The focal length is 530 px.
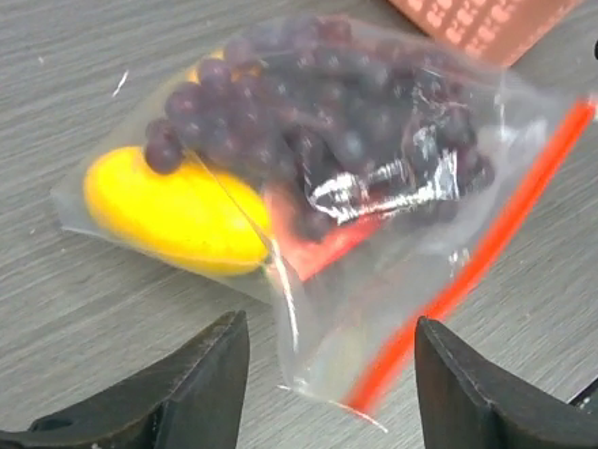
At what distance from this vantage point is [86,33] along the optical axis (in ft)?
1.374

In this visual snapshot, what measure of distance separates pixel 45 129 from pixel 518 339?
37.3 cm

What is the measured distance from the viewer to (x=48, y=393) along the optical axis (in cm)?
31.4

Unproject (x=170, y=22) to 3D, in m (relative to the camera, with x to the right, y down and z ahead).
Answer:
(-0.101, -0.159, 0.439)

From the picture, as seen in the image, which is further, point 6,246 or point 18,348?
point 6,246

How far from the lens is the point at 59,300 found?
0.336m

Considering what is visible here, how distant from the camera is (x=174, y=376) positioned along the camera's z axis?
99 mm

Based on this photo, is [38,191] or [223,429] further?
[38,191]

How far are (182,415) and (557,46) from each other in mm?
564

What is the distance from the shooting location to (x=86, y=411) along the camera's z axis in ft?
0.272

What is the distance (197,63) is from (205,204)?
19.7cm

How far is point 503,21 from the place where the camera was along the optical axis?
420 millimetres

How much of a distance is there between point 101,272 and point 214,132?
135 millimetres

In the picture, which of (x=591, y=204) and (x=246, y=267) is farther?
(x=591, y=204)

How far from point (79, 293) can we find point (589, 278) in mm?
390

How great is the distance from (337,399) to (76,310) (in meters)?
0.175

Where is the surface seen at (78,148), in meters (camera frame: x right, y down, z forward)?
(-0.151, -0.051, 0.380)

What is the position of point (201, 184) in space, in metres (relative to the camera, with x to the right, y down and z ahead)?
(-0.048, -0.020, 0.274)

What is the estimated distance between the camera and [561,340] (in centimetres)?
39.7

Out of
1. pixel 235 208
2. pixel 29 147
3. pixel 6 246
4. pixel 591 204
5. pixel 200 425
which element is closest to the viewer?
pixel 200 425

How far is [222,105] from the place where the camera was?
0.932 feet

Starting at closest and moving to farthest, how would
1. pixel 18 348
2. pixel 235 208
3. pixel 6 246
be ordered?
pixel 235 208
pixel 18 348
pixel 6 246

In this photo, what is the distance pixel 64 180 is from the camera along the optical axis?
0.369 metres
